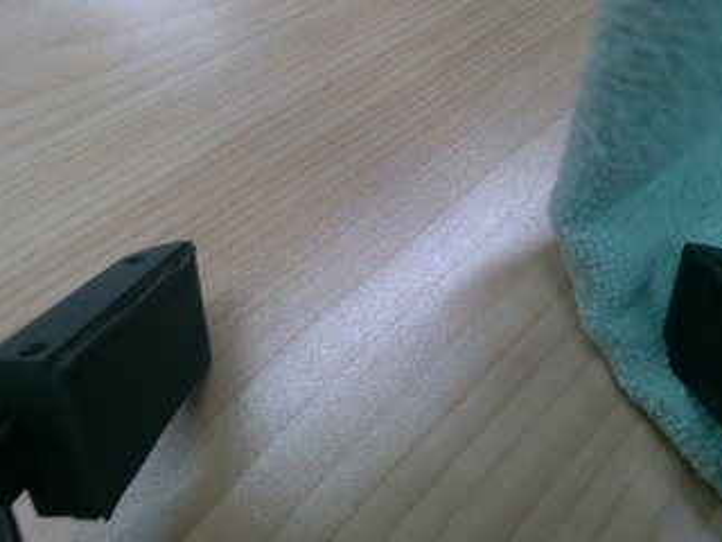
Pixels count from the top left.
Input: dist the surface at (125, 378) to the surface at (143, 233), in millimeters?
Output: That's roughly 50 millimeters.
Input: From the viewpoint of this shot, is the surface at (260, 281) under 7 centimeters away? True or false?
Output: false
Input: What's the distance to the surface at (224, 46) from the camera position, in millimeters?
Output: That's 133 millimeters.
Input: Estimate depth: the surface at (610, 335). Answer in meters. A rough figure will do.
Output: About 0.08 meters.
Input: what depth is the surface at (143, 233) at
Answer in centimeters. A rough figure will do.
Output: About 11 centimeters from the camera.
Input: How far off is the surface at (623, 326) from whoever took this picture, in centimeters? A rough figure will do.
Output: It's 8 centimeters away.
